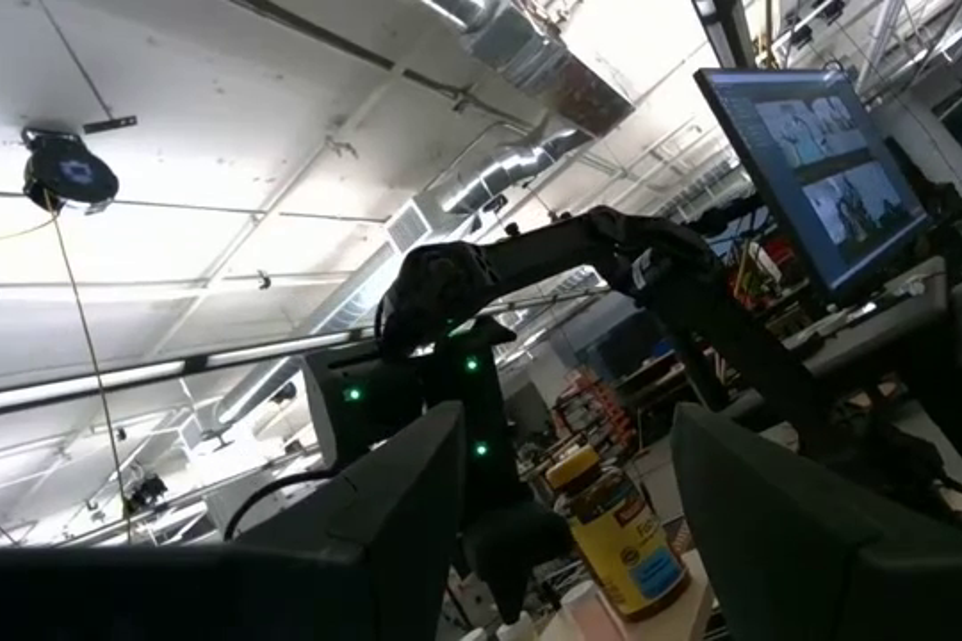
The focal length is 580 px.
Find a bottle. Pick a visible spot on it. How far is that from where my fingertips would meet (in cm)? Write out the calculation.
Where the fingertips would meet: at (571, 426), depth: about 11.0 cm
Bottle: at (638, 568), depth: about 45.5 cm
Forward = object depth - fingertip depth = 45.5 - 11.0 = 34.5 cm
Right of the fingertips: about 8.5 cm
Down from the fingertips: about 17.3 cm
Distance = sqrt(forward^2 + right^2 + down^2) = sqrt(34.5^2 + 8.5^2 + 17.3^2) = 39.5 cm
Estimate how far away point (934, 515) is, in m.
0.523
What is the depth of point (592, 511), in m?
0.464
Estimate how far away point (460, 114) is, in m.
3.558
